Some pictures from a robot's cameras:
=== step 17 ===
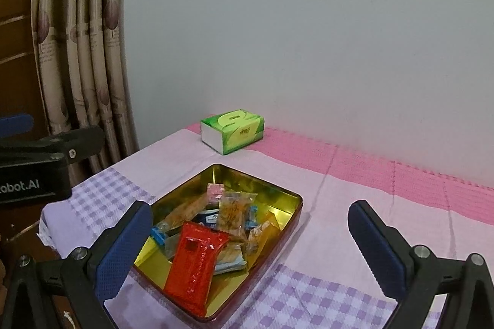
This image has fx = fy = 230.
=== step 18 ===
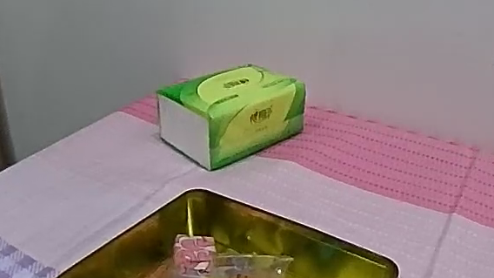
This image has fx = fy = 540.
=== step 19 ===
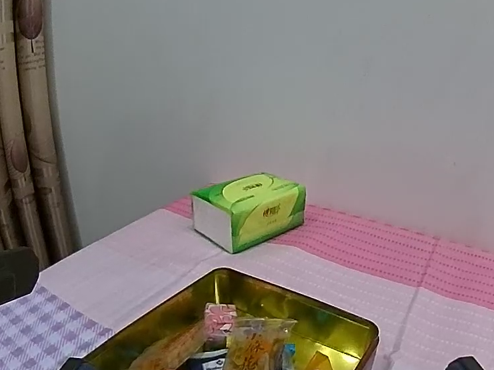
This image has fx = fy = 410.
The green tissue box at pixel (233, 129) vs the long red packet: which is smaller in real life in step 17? the long red packet
